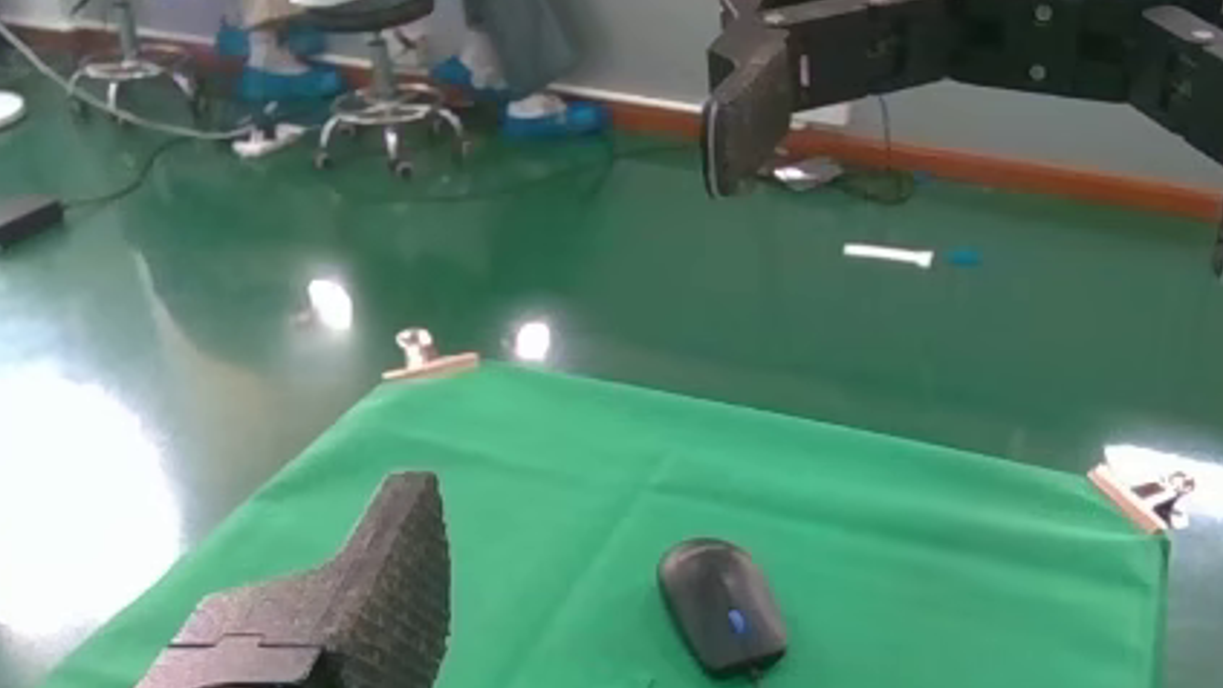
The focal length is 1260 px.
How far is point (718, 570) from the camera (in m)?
0.737
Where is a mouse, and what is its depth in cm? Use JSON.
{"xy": [718, 599], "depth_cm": 72.3}
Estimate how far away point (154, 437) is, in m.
1.978
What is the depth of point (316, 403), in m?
2.100
